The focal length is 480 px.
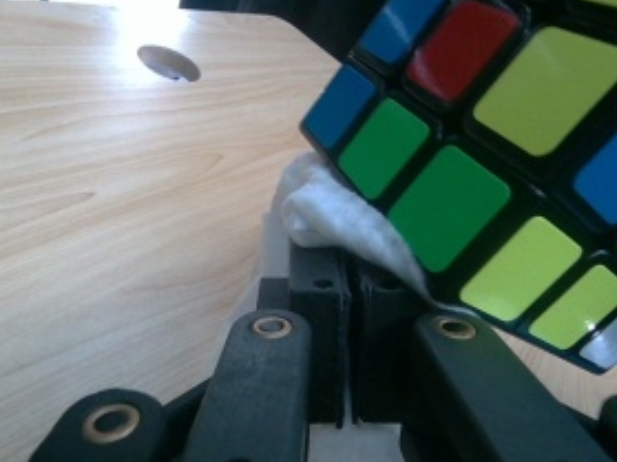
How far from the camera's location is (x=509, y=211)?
0.205ft

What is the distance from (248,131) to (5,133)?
0.162m

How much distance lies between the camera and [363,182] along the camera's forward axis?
0.251ft

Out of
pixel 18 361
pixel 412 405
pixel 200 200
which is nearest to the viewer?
pixel 412 405

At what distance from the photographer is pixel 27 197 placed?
0.714 feet

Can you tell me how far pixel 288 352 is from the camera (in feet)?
0.219

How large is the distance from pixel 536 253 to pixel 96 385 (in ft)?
0.535

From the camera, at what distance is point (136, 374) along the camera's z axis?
18.4 centimetres

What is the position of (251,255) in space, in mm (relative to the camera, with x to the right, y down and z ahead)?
(-32, 13, 263)

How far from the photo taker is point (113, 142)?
27.4 centimetres

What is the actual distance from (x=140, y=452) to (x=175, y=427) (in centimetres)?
1.1

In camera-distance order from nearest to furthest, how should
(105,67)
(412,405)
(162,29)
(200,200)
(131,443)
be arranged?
1. (131,443)
2. (412,405)
3. (200,200)
4. (105,67)
5. (162,29)

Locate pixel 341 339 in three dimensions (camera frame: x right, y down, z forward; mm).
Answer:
(5, 18, 81)

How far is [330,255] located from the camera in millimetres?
92

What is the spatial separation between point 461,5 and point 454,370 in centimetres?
5.3

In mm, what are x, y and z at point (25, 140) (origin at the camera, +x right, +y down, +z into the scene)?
(-146, -47, 242)

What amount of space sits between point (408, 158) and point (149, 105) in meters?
0.278

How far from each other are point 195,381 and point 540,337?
5.94 inches

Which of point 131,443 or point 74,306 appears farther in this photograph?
point 74,306

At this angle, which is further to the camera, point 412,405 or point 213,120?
point 213,120

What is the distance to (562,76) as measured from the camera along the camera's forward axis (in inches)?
2.33

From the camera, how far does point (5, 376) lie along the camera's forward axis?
0.525 ft

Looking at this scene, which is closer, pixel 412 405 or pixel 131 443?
pixel 131 443
